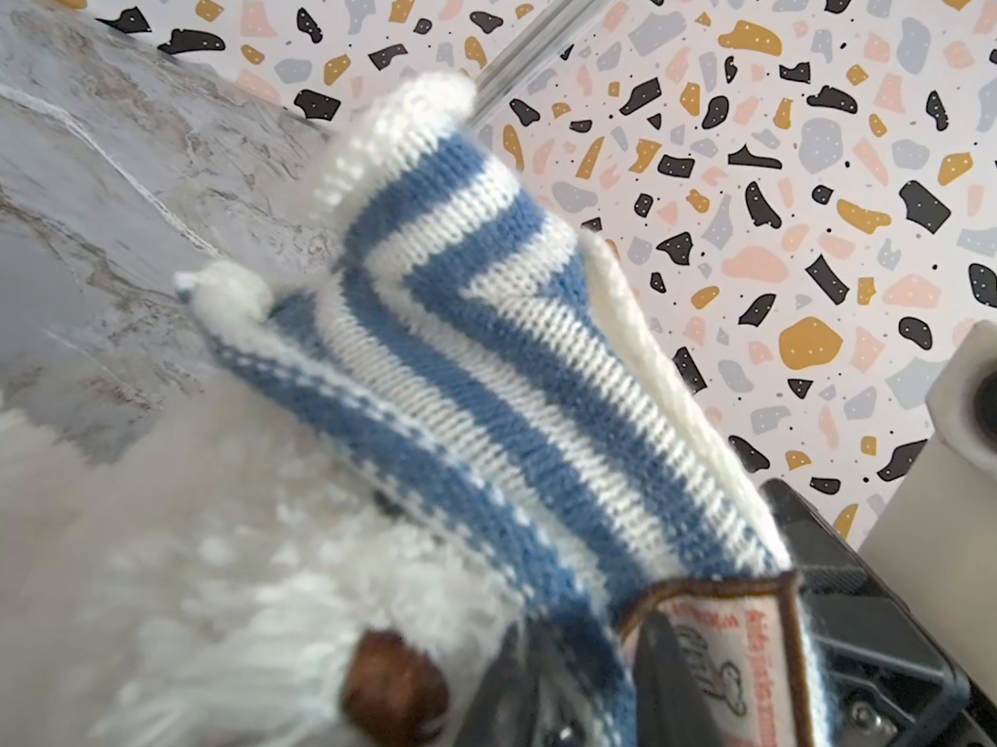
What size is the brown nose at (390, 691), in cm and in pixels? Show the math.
Real size ≈ 1.5 cm
Edge pixels: (352, 661), (439, 730)
Apparent size = √((439 − 352)² + (730 − 661)²) = 111 px
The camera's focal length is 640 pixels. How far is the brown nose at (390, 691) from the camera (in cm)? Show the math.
Distance = focal length × real size ÷ apparent size = 640 × 1.5 ÷ 111 = 8.6 cm
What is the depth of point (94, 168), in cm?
41.5
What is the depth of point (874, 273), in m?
0.704
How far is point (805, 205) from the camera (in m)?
0.735
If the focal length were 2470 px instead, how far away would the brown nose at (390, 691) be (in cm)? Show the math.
Distance = focal length × real size ÷ apparent size = 2470 × 1.5 ÷ 111 = 33.4 cm
